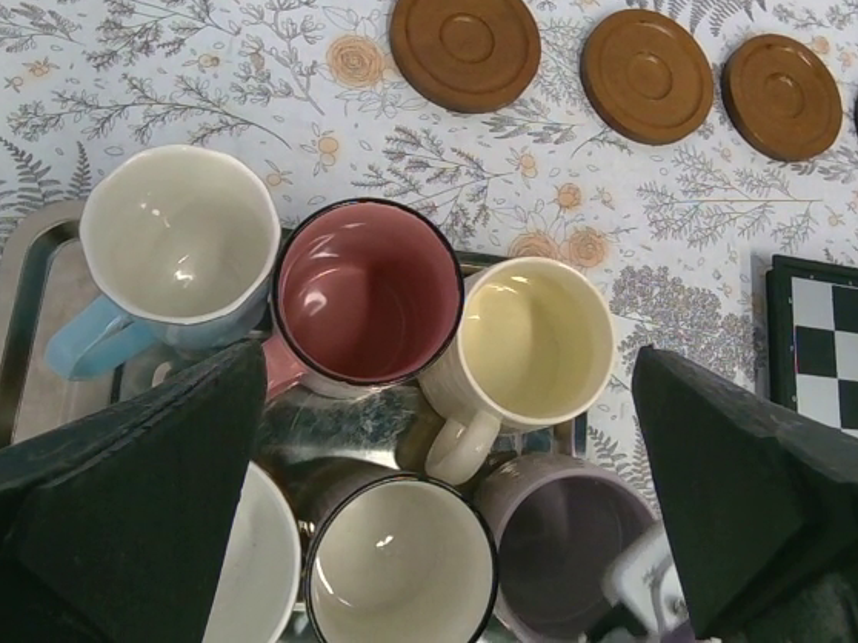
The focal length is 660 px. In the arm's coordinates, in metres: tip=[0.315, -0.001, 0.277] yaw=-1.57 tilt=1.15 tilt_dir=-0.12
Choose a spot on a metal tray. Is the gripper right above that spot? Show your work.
Metal tray: at (380, 428)
Going straight down, the gripper lands at: (336, 423)
Error right in the image: about 0.026 m
Error up in the image: about -0.003 m
Image right, in the arm's axes = (cos(yaw), sin(yaw)) = (cos(-1.57), sin(-1.57)) = (0.001, -1.000)
Image up, in the arm's axes = (-sin(yaw), cos(yaw)) = (1.000, 0.001)
Move = error right * image right + error up * image up = 0.026 * (0.001, -1.000) + (-0.003) * (1.000, 0.001) = (-0.003, -0.026) m
Goal = tip + move = (0.315, -0.001) + (-0.003, -0.026) = (0.312, -0.027) m
Distance to move = sqrt((-0.003)^2 + (-0.026)^2) = 0.026 m
Lined up (within 0.02 m)? 0.026 >= 0.02, so no
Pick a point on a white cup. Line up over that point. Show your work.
White cup: at (520, 377)
Going straight down, the gripper lands at: (336, 423)
Error right in the image: about 0.113 m
Error up in the image: about 0.030 m
Image right, in the arm's axes = (cos(yaw), sin(yaw)) = (cos(-1.57), sin(-1.57)) = (0.001, -1.000)
Image up, in the arm's axes = (-sin(yaw), cos(yaw)) = (1.000, 0.001)
Move = error right * image right + error up * image up = 0.113 * (0.001, -1.000) + 0.030 * (1.000, 0.001) = (0.030, -0.113) m
Goal = tip + move = (0.315, -0.001) + (0.030, -0.113) = (0.345, -0.114) m
Distance to move = sqrt(0.030^2 + (-0.113)^2) = 0.117 m
Lined up already (within 0.02 m)? 0.117 >= 0.02, so no
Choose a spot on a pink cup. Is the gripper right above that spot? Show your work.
Pink cup: at (366, 297)
Going straight down, the gripper lands at: (336, 423)
Error right in the image: about 0.014 m
Error up in the image: about 0.076 m
Image right, in the arm's axes = (cos(yaw), sin(yaw)) = (cos(-1.57), sin(-1.57)) = (0.001, -1.000)
Image up, in the arm's axes = (-sin(yaw), cos(yaw)) = (1.000, 0.001)
Move = error right * image right + error up * image up = 0.014 * (0.001, -1.000) + 0.076 * (1.000, 0.001) = (0.076, -0.014) m
Goal = tip + move = (0.315, -0.001) + (0.076, -0.014) = (0.391, -0.015) m
Distance to move = sqrt(0.076^2 + (-0.014)^2) = 0.077 m
Lined up (within 0.02 m)? 0.077 >= 0.02, so no
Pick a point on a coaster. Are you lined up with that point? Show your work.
Coaster: at (466, 39)
Going straight down, the gripper lands at: (336, 423)
Error right in the image: about 0.077 m
Error up in the image: about 0.268 m
Image right, in the arm's axes = (cos(yaw), sin(yaw)) = (cos(-1.57), sin(-1.57)) = (0.001, -1.000)
Image up, in the arm's axes = (-sin(yaw), cos(yaw)) = (1.000, 0.001)
Move = error right * image right + error up * image up = 0.077 * (0.001, -1.000) + 0.268 * (1.000, 0.001) = (0.268, -0.077) m
Goal = tip + move = (0.315, -0.001) + (0.268, -0.077) = (0.583, -0.078) m
Distance to move = sqrt(0.268^2 + (-0.077)^2) = 0.279 m
Lined up (within 0.02 m)? 0.279 >= 0.02, so no
